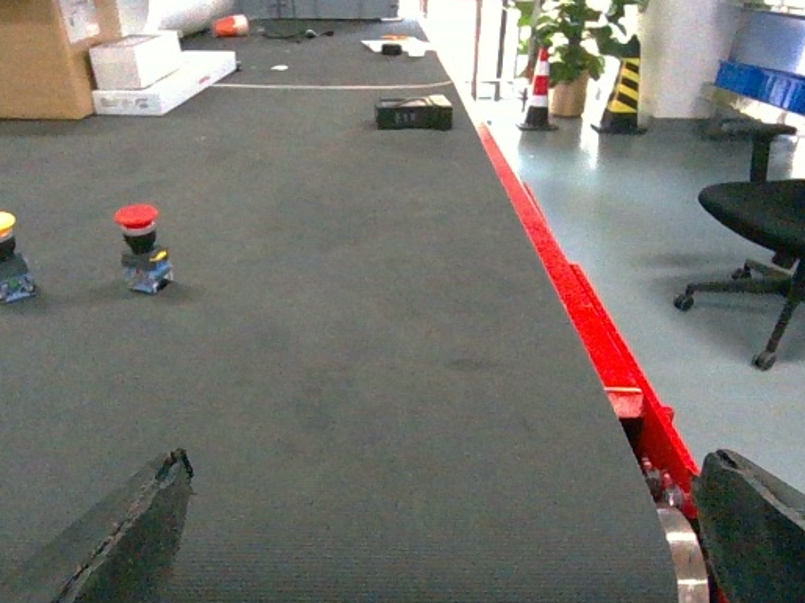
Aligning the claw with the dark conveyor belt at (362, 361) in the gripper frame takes 3 cm left and 21 cm down.
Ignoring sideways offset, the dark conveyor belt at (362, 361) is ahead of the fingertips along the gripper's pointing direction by 35 cm.
